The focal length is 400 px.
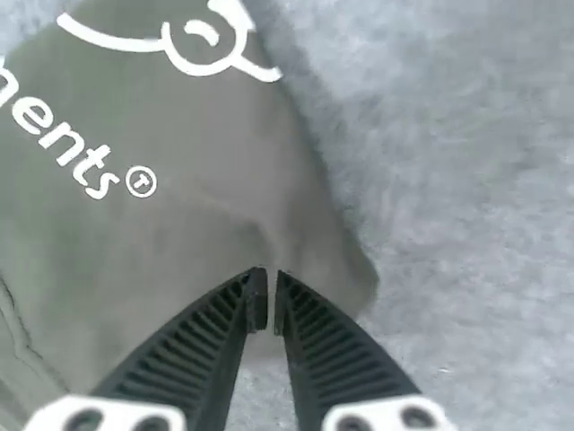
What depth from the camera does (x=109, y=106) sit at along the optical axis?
149mm

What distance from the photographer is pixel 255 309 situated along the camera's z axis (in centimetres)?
12.1

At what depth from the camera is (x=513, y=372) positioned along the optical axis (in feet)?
0.66

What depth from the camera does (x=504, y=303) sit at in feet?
0.62

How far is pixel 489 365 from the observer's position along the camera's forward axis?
199 millimetres

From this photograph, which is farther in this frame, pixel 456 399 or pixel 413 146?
pixel 456 399

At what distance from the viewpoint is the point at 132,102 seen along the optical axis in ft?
0.49

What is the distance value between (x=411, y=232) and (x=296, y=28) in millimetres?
98

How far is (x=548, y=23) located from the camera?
0.16 metres

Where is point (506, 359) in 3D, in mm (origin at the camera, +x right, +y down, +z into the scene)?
(103, 70, 199)

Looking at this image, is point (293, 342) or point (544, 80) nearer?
point (293, 342)

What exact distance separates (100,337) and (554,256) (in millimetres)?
204

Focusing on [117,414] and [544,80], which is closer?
[117,414]

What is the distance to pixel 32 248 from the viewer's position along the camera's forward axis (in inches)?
6.35

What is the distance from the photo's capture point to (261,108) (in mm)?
155

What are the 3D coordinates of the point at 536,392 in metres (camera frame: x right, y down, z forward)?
(0.122, 0.089, 0.205)

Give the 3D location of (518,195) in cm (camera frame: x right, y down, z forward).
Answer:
(9.7, -0.9, 17.7)

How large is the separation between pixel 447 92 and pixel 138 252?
142mm

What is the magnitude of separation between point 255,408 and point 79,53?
174mm

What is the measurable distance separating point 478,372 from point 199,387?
16.5 centimetres

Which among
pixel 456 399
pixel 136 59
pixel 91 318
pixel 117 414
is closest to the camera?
pixel 117 414

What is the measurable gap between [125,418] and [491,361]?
0.18 m

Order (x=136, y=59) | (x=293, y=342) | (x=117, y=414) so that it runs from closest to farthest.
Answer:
(x=117, y=414) → (x=293, y=342) → (x=136, y=59)
